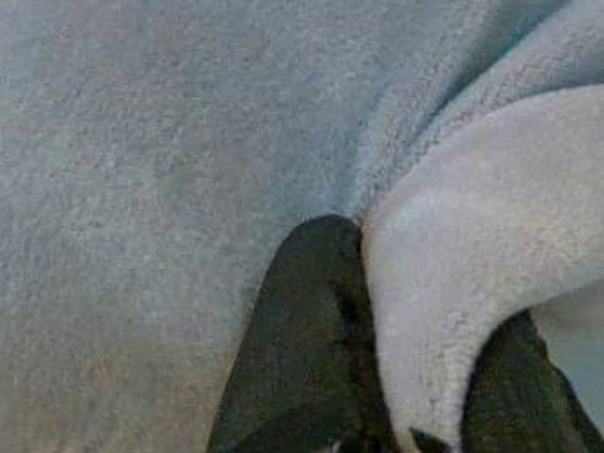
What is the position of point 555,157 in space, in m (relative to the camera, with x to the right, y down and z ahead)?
(0.030, -0.008, 0.085)

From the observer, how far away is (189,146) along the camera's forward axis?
0.312 feet

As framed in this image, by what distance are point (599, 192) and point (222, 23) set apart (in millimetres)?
53

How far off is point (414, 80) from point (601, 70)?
0.083ft

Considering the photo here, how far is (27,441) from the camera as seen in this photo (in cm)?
8.0

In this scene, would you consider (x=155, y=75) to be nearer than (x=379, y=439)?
No

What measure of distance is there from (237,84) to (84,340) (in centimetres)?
3.8

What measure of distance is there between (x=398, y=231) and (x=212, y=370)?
2.7 cm

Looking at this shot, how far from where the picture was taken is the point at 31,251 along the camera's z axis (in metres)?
0.087

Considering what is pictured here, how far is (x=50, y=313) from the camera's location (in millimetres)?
85

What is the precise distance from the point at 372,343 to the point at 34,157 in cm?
4.9

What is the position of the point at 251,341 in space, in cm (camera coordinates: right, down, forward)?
(-0.5, 1.2, 7.3)

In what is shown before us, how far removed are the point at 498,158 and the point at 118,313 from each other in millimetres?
49

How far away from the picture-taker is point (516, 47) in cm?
9.8

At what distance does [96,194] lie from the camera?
91 millimetres

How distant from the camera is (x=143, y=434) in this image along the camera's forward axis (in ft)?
0.268

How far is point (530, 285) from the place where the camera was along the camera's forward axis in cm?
7.0

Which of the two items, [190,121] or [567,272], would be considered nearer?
[567,272]

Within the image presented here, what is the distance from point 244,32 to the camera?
98mm

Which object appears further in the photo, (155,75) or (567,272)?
(155,75)

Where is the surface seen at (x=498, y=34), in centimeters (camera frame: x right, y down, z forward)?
(2.8, -2.7, 10.0)
